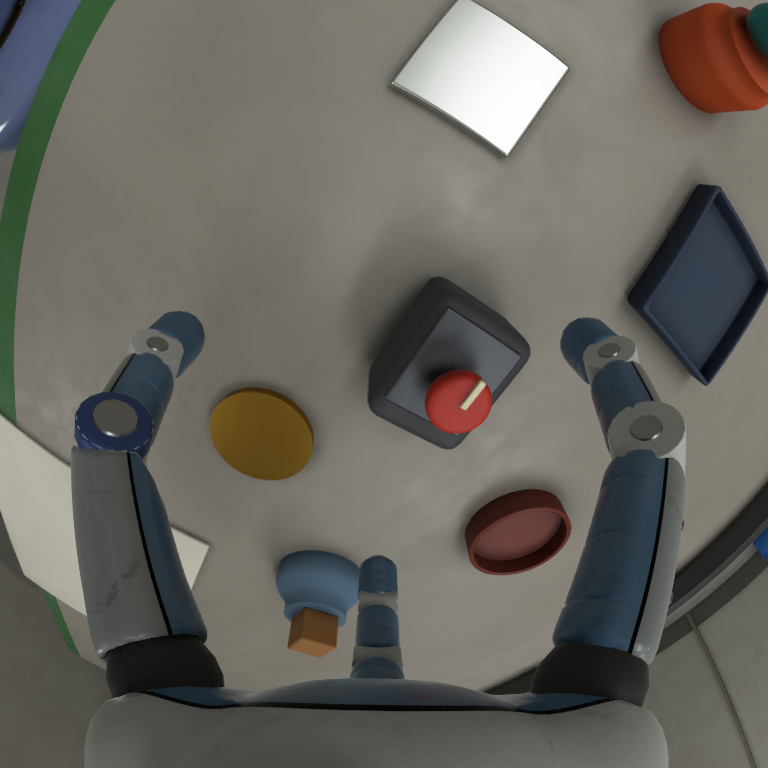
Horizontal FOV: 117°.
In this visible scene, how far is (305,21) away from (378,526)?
427 mm

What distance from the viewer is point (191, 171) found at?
207 millimetres

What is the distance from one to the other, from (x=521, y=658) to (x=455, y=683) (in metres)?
0.163

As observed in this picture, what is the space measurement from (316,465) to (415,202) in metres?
0.225

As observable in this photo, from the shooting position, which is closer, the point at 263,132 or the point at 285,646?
the point at 263,132

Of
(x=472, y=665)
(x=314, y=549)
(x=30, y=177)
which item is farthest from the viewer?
(x=472, y=665)

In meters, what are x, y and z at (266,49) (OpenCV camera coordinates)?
(-0.077, -0.218, 0.169)

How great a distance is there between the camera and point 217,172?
209mm

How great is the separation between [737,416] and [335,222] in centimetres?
48.2

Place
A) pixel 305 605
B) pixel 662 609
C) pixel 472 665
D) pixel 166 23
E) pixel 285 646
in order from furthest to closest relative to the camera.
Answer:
pixel 472 665 → pixel 285 646 → pixel 305 605 → pixel 166 23 → pixel 662 609

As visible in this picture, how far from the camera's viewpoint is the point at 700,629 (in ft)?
7.446

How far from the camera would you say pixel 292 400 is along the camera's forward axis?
0.289 meters

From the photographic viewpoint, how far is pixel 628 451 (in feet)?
0.207

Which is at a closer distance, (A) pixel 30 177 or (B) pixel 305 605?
(A) pixel 30 177

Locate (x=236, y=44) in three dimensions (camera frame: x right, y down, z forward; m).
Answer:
(-0.098, -0.226, 0.165)

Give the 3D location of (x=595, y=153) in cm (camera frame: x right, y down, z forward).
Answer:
(14.8, -16.2, 20.1)

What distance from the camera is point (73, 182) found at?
19.7 centimetres

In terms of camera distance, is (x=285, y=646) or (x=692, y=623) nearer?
(x=285, y=646)

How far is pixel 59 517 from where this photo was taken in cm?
36.9

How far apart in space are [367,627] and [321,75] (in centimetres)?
29.8

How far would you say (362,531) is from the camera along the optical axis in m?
0.361

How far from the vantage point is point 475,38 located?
162 mm
